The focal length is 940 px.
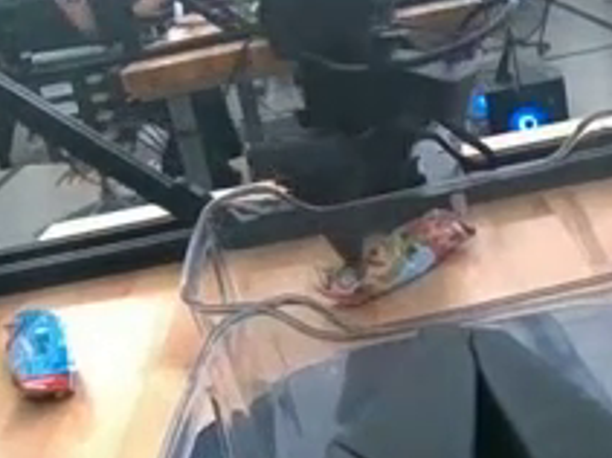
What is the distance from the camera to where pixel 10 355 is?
0.62 meters

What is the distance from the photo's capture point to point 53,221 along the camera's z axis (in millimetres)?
867

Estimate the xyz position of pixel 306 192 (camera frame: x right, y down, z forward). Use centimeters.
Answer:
(0.1, -2.1, 55.4)

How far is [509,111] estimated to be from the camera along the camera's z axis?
108.25 inches

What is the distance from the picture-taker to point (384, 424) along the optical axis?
3.00 inches

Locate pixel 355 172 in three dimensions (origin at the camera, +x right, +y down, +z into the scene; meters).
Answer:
(0.030, -0.033, 0.544)

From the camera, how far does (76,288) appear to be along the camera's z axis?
2.571 feet

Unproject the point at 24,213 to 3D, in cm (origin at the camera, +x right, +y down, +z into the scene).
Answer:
(-24.7, -1.5, 86.0)

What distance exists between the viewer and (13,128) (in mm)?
771

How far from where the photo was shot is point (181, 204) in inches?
30.77

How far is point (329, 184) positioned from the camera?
0.55 metres

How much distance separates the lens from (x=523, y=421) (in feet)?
0.25
